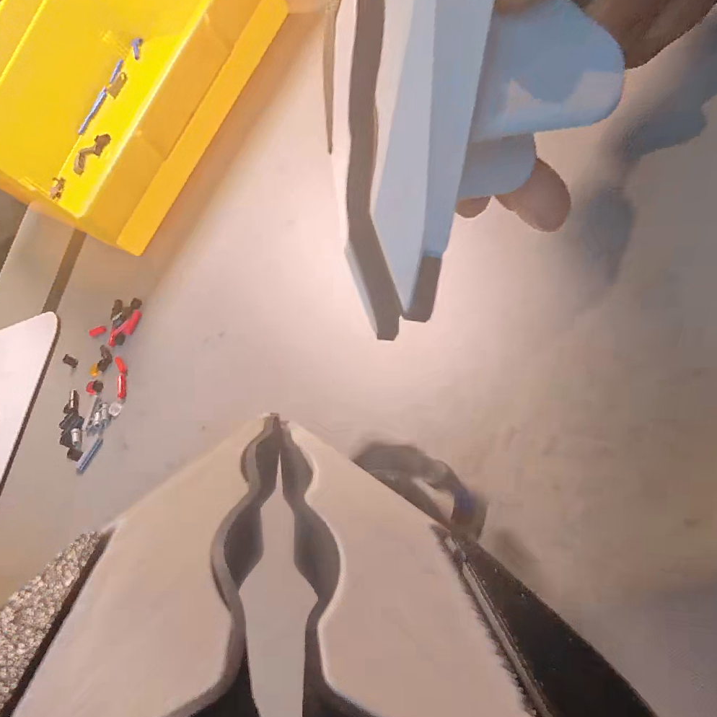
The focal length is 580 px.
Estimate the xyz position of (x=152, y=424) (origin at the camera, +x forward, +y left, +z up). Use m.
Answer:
(0.307, 0.114, -0.037)

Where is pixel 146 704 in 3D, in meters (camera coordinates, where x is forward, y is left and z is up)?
(0.059, 0.025, -0.041)

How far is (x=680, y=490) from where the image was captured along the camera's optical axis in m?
0.157

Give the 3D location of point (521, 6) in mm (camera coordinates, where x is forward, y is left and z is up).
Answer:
(153, -34, 73)

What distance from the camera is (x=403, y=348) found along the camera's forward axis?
235 mm

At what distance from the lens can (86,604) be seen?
0.073 meters

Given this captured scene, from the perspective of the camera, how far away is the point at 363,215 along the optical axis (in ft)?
0.557

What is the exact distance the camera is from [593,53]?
6.32 inches

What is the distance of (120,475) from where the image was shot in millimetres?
302

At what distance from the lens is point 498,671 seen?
0.069 m

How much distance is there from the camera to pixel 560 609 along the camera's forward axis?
0.508ft

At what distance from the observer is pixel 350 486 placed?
0.107 metres
